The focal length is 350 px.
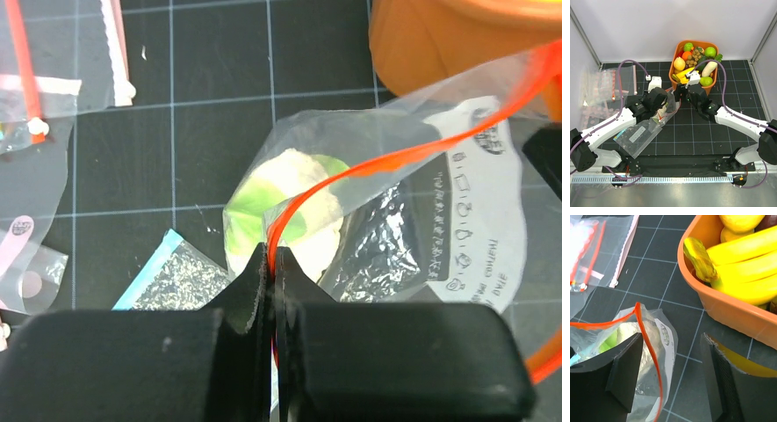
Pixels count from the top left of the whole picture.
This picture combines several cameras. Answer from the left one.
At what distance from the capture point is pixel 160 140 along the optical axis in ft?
1.15

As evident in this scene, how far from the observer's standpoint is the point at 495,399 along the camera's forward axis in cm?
2.9

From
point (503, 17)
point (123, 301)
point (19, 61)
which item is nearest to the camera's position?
point (503, 17)

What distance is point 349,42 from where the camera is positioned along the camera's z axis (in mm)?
351

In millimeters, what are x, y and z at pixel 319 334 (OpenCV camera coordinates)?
(4, 12, 33)

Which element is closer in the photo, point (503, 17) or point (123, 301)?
point (503, 17)

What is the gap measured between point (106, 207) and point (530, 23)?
360 millimetres

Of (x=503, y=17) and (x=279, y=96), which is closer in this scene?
(x=503, y=17)

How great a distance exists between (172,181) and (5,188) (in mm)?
174

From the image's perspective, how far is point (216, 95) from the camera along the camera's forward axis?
1.153 feet

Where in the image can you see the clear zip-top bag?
[395,220]

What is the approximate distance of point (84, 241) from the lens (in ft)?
1.12

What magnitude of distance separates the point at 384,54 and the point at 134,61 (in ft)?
0.83

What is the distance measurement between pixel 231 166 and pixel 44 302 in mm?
227

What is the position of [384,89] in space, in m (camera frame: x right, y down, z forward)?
(0.103, -0.124, 0.345)

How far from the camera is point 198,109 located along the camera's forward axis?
35.1cm

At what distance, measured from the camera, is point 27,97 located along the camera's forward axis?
354mm

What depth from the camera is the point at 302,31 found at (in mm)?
354
